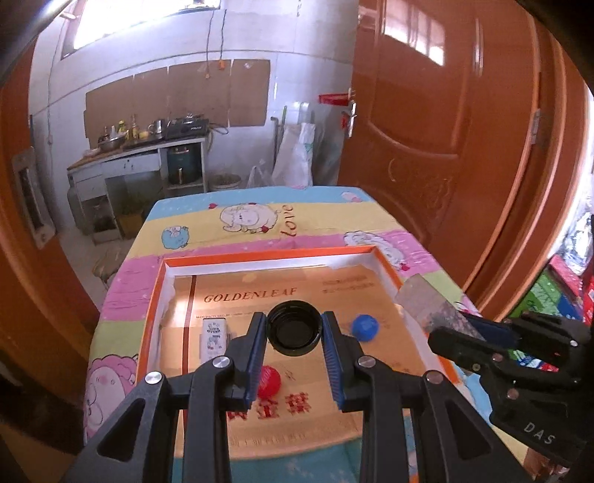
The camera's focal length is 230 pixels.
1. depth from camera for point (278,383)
18.1 cm
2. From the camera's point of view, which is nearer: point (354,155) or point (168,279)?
point (168,279)
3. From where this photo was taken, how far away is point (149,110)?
136.4 cm
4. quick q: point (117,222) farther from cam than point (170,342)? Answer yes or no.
yes
